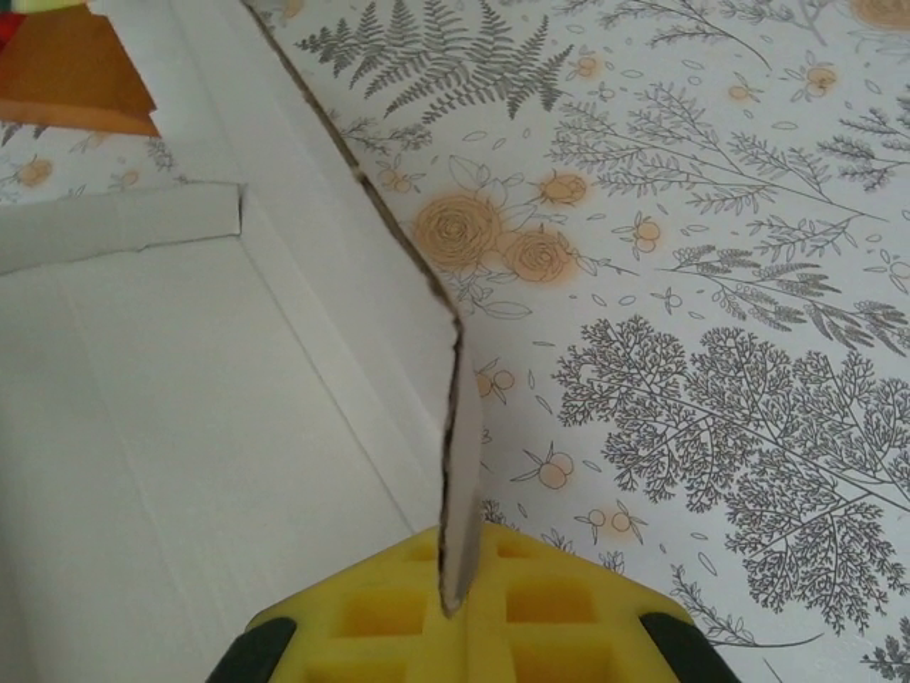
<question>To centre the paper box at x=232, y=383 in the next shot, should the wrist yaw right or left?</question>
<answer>Left</answer>
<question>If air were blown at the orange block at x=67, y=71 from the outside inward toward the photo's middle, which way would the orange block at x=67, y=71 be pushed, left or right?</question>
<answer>Right</answer>
